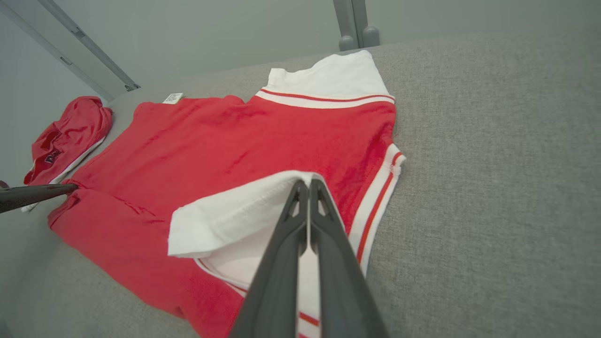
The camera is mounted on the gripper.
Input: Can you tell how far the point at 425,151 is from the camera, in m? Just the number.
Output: 0.173
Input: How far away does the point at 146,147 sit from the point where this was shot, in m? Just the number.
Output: 0.316
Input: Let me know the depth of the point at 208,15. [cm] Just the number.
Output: 63.5
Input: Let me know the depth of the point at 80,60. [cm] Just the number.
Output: 84.1
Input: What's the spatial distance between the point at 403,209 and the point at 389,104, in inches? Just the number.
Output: 3.6
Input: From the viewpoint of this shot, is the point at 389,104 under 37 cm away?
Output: yes
